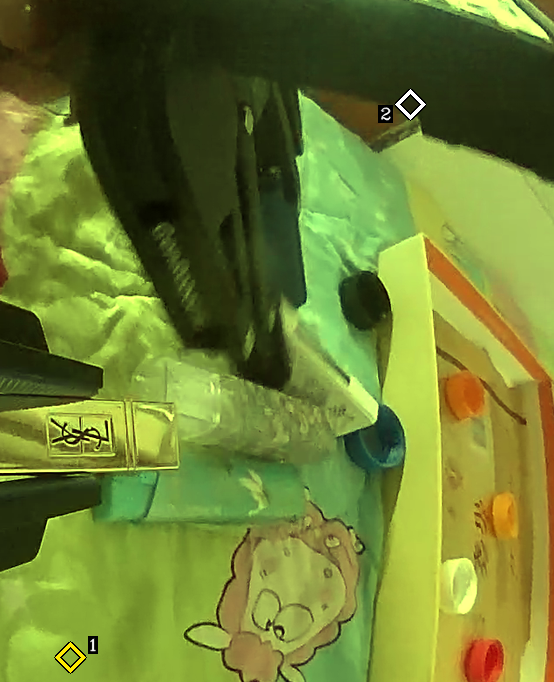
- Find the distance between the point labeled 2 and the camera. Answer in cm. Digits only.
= 8.9
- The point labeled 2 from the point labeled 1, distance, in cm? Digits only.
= 15.7
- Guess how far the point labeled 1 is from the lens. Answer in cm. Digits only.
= 12.3
